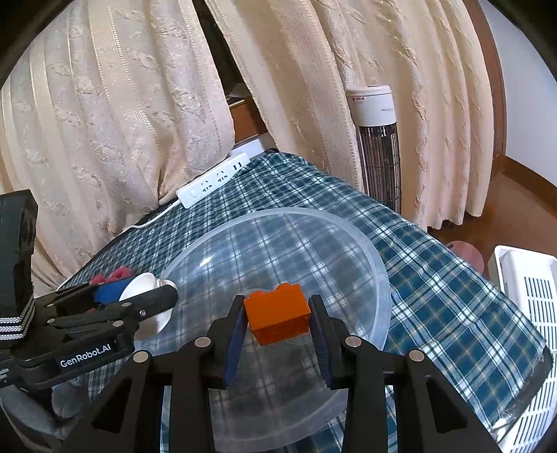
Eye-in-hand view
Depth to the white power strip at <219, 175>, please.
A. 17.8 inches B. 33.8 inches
A.
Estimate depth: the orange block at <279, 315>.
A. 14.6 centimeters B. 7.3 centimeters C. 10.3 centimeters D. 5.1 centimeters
C.
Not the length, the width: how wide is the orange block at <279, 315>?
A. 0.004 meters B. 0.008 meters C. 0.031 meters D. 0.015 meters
C.
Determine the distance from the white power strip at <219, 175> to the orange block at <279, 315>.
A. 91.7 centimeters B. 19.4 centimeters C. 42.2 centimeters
C.
